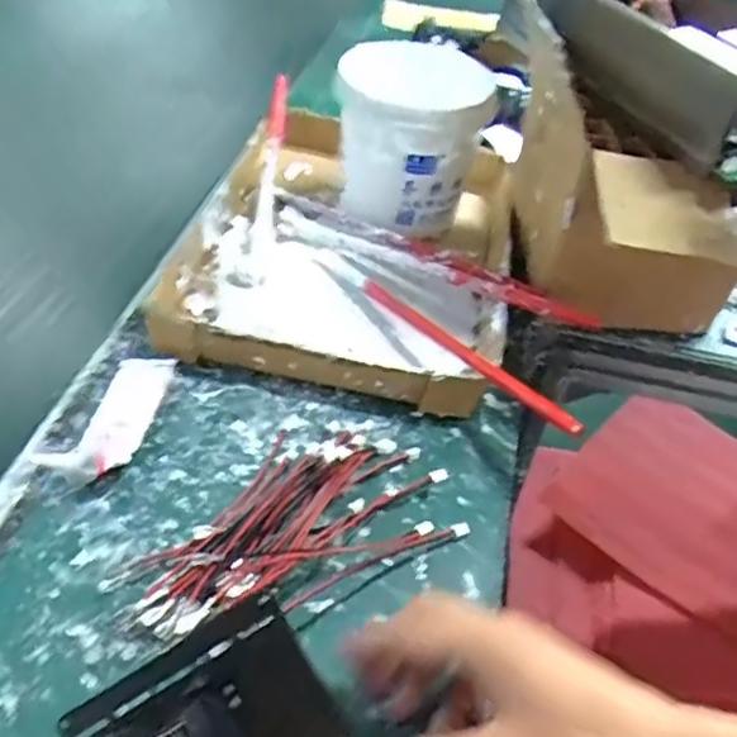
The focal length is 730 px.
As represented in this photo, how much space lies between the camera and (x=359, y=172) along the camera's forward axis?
60.5cm

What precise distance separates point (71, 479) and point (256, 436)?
10.9cm

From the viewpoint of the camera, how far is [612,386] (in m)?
0.59

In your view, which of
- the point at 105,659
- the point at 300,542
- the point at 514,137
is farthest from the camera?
the point at 514,137

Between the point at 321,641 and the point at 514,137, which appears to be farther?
the point at 514,137

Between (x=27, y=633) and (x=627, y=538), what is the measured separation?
0.88 meters

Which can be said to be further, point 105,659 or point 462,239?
point 462,239

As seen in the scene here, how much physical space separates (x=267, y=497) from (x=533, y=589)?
61.9 cm

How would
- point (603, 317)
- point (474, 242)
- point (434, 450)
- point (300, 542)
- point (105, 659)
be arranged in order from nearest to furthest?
point (105, 659) → point (300, 542) → point (434, 450) → point (603, 317) → point (474, 242)

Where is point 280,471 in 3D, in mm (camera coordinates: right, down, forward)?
(-52, 60, 426)

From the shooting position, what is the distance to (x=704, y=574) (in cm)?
100.1

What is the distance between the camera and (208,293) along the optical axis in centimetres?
53.9

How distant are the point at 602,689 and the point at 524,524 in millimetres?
699

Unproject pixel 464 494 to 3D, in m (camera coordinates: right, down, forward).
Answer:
(0.058, 0.076, 0.437)

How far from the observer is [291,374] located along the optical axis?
48.0cm

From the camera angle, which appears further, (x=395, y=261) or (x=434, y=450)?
(x=395, y=261)

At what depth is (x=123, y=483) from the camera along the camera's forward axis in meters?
0.42

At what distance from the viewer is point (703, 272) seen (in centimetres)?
44.4

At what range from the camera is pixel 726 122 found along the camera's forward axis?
1.474 ft

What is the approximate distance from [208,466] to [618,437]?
0.73m

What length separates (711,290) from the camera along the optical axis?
469 mm

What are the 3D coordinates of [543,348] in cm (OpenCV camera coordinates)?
(14.0, -1.6, 58.1)

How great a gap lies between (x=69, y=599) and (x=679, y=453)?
87.1 cm
